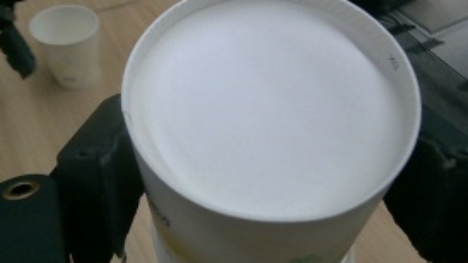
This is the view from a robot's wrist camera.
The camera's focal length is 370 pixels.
Judging from the image, the lone upright cup is about 9.4 cm long.
